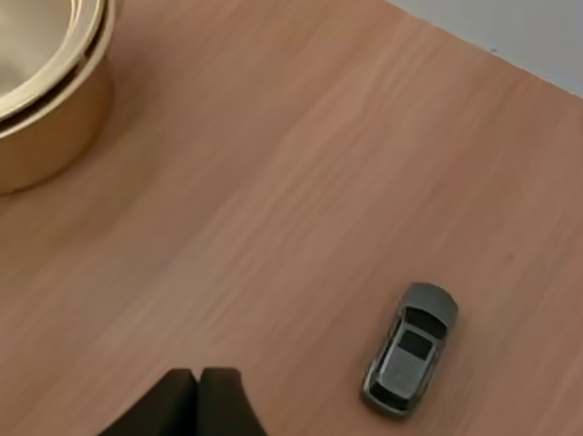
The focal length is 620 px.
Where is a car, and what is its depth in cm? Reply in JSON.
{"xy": [400, 371], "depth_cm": 27.0}
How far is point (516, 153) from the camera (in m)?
0.35
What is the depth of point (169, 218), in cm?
33.4
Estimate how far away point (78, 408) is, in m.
0.29
